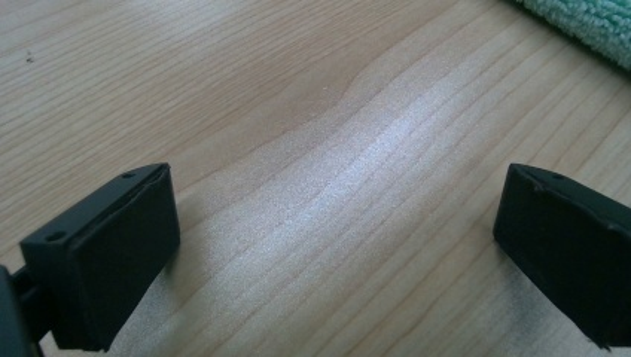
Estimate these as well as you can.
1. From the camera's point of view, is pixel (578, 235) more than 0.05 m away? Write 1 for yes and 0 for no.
1
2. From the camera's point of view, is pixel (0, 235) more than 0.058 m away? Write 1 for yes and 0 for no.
1
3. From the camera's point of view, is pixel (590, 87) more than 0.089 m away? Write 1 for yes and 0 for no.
1
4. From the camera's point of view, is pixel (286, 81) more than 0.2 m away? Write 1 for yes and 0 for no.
0
